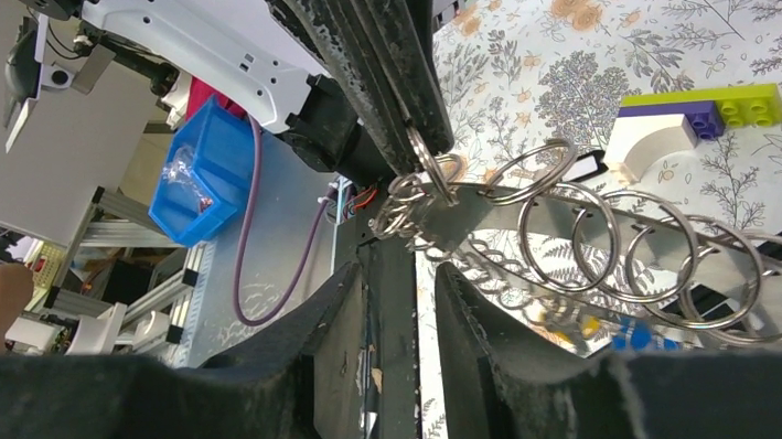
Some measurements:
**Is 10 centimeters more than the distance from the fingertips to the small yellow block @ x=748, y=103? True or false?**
False

